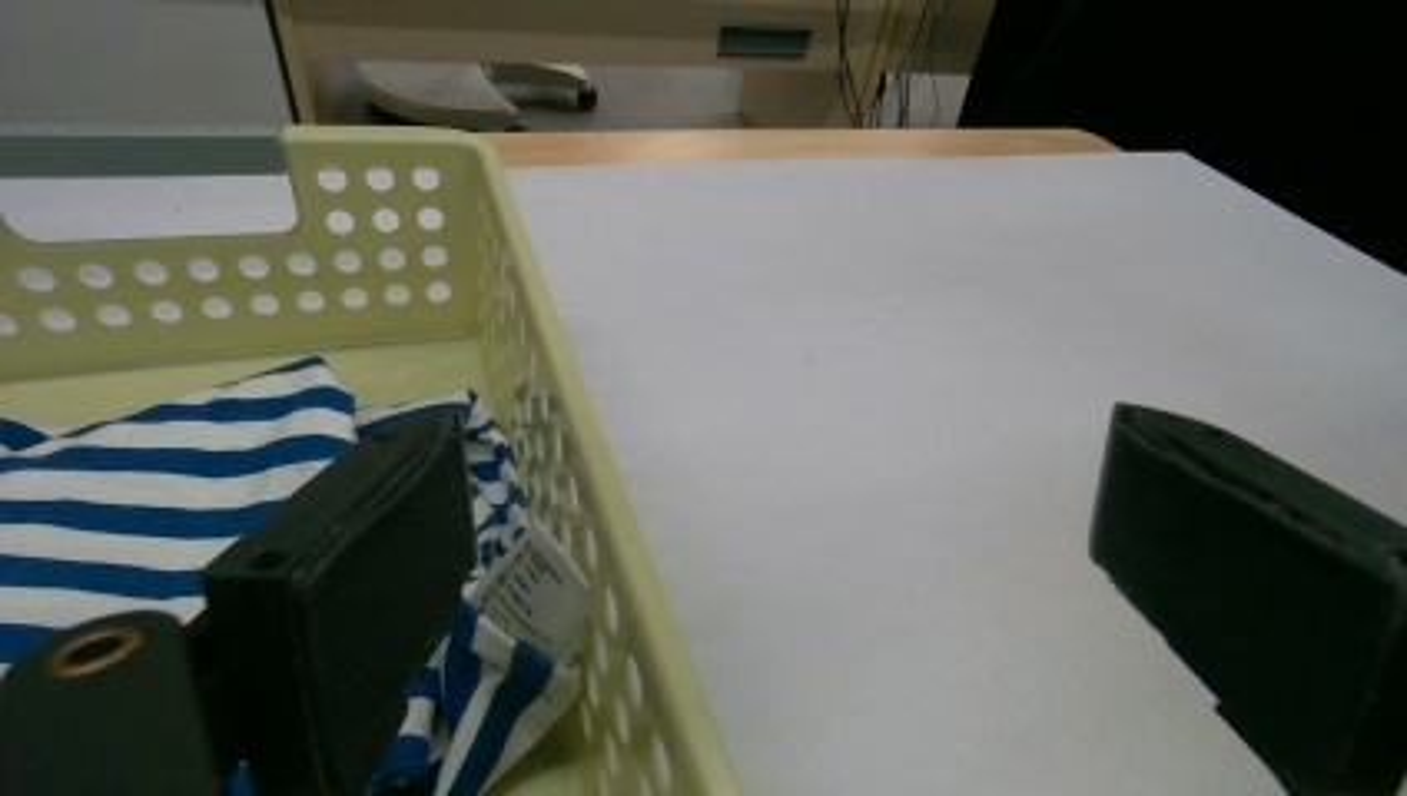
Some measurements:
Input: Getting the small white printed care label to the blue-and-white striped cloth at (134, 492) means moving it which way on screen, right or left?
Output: Left
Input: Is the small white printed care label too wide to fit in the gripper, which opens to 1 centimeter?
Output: Yes
